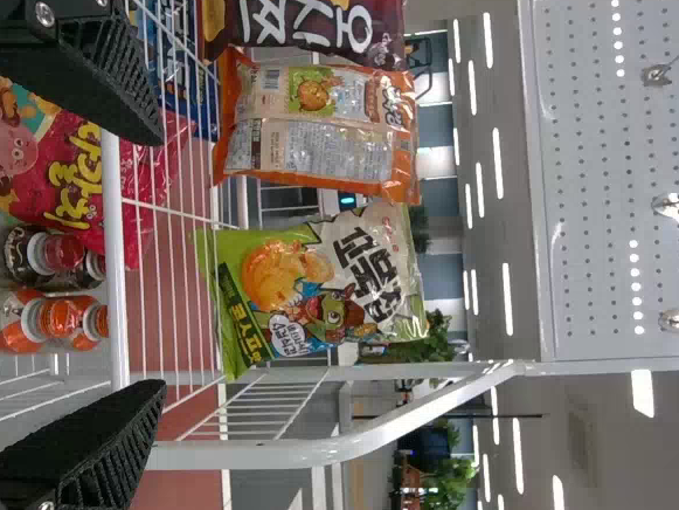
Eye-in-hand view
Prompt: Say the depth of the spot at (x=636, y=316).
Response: The z-distance from the camera to the spot at (x=636, y=316) is 50.7 centimetres.

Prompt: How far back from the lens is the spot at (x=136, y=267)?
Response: Relative to the camera, the spot at (x=136, y=267) sits at a depth of 53.9 centimetres.

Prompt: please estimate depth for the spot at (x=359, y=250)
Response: The distance between the lens and the spot at (x=359, y=250) is 51.3 centimetres.

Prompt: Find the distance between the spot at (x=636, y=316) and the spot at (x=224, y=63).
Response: A straight line from the spot at (x=636, y=316) to the spot at (x=224, y=63) would be 54.4 centimetres long.

